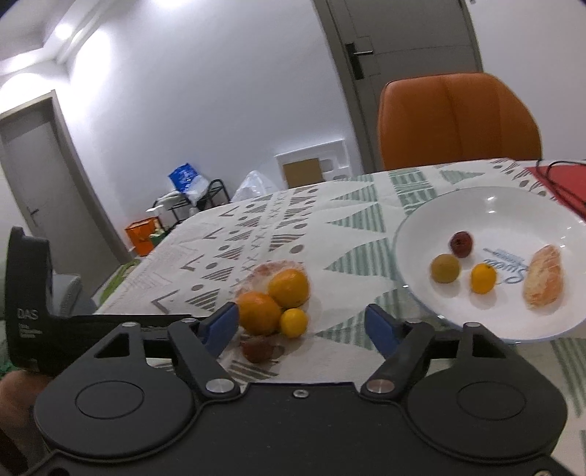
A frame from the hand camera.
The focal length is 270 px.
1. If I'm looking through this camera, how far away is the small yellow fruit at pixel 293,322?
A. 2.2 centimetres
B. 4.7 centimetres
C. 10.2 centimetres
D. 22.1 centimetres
D
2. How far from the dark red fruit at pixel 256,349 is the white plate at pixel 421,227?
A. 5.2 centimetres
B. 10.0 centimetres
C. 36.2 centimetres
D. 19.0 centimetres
D
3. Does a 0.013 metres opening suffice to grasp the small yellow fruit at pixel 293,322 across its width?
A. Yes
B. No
B
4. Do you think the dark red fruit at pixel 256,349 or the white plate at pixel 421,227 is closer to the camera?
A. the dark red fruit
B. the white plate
A
